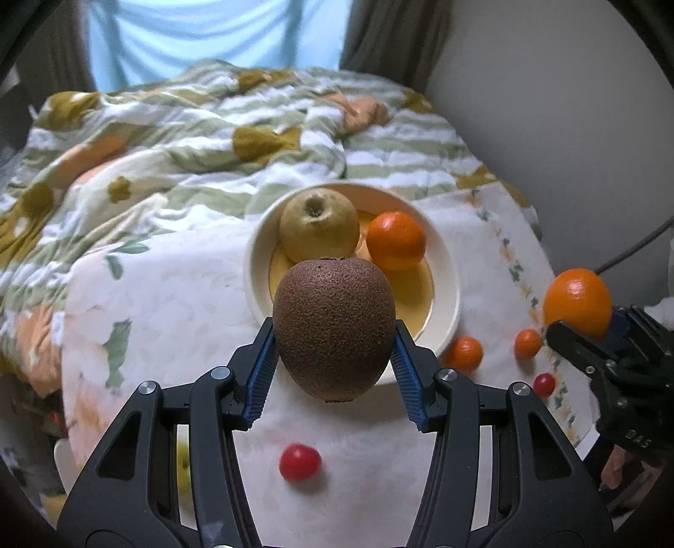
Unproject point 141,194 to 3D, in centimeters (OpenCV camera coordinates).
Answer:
(-44.1, -14.5, 45.5)

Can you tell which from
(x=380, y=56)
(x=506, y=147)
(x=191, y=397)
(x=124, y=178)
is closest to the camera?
(x=191, y=397)

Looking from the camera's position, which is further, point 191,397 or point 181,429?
point 181,429

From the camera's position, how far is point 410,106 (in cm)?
86.1

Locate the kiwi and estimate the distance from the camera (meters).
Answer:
(333,328), 0.090 meters

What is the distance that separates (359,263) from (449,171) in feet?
2.346

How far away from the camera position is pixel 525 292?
0.945ft

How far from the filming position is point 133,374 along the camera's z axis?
0.531 feet

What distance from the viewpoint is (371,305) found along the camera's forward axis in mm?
97

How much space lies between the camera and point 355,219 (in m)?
0.217

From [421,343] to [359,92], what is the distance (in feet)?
3.132

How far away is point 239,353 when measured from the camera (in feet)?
0.290

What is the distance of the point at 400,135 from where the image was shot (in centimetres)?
74.3

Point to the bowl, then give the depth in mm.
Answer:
(446,269), 247 mm

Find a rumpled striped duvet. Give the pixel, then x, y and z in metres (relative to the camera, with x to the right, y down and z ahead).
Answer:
[189, 139], at (-0.373, -0.303, 0.538)

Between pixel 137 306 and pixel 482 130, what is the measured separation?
3.867 ft

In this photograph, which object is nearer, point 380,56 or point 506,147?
point 506,147

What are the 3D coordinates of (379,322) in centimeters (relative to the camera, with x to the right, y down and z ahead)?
(1.7, 2.5, 9.7)

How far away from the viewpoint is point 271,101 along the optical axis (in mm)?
723

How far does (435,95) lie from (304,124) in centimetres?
86.0
